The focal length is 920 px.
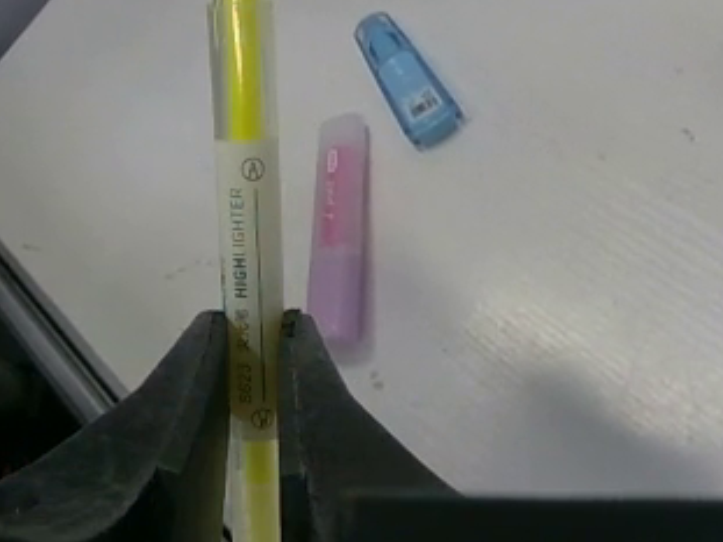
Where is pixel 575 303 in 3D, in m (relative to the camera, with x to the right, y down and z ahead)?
(0.082, 0.012, 0.362)

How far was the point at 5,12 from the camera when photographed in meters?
0.638

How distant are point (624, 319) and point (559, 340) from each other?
0.083ft

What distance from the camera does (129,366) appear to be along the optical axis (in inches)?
17.61

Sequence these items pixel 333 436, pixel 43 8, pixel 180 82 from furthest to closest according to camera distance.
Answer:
pixel 43 8
pixel 180 82
pixel 333 436

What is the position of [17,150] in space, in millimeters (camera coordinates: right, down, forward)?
(-217, -76, 556)

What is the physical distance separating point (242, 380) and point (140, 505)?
5.4cm

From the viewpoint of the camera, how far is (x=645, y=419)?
13.14 inches

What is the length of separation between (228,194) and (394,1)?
0.353 meters

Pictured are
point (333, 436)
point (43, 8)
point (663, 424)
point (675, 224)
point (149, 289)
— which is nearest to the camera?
point (333, 436)

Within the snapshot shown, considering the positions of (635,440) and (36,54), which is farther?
(36,54)

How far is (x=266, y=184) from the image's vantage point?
140 millimetres

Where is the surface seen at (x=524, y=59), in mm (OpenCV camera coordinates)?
(73, -97, 417)

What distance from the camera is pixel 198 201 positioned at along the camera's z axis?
47.1cm

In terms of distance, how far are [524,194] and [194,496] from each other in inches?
12.85

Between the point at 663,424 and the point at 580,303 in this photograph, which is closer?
the point at 663,424

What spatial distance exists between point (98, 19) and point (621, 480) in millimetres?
428

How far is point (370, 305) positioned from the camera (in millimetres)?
401

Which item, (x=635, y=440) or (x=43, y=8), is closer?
(x=635, y=440)

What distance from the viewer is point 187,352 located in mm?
122

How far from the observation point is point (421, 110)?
415 mm

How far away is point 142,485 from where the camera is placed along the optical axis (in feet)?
0.262
